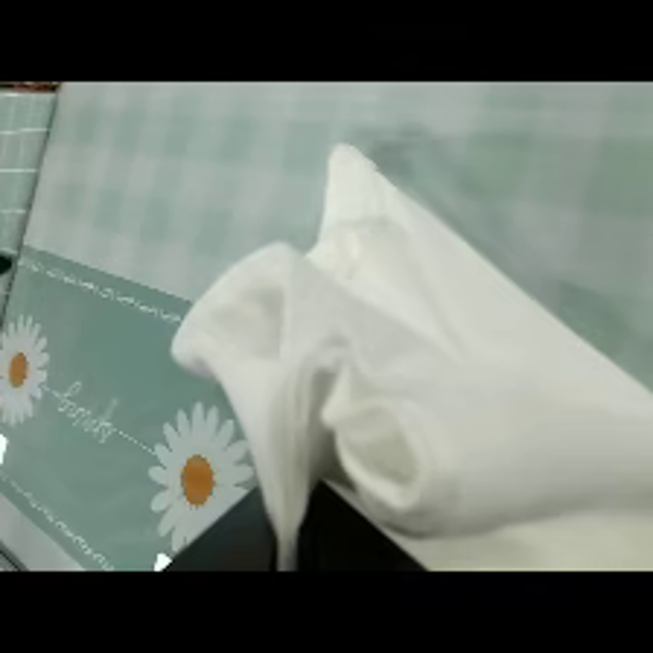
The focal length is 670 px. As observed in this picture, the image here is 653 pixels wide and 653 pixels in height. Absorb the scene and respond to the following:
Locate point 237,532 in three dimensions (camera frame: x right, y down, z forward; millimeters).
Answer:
(-10, 38, 150)

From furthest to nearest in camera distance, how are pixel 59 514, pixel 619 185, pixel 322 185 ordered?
pixel 59 514 → pixel 322 185 → pixel 619 185

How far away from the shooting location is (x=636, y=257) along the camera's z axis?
1.128 feet

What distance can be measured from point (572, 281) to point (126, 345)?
0.407m

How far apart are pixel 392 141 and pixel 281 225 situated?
0.106 meters

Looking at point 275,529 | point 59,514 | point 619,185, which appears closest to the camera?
point 275,529

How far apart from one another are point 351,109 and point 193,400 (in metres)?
0.260

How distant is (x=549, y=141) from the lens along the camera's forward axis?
0.382 m

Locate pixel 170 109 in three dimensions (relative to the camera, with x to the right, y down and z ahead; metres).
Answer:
(-0.105, -0.237, 0.624)

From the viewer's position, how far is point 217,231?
56.3cm

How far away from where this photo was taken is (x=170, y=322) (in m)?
0.591

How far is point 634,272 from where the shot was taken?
0.344 metres

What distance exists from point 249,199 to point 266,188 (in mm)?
20

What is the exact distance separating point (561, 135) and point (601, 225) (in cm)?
6.0

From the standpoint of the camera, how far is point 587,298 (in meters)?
0.357

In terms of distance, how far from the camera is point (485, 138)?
408mm

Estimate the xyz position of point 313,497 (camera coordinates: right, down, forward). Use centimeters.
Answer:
(0.8, 3.5, 17.6)

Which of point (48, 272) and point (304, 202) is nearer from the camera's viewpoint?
point (304, 202)

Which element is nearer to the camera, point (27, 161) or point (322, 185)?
point (322, 185)

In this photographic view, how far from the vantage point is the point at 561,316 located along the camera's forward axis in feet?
1.201

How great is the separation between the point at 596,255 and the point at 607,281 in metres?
0.016

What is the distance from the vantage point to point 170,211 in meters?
0.610

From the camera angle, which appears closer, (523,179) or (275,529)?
(275,529)
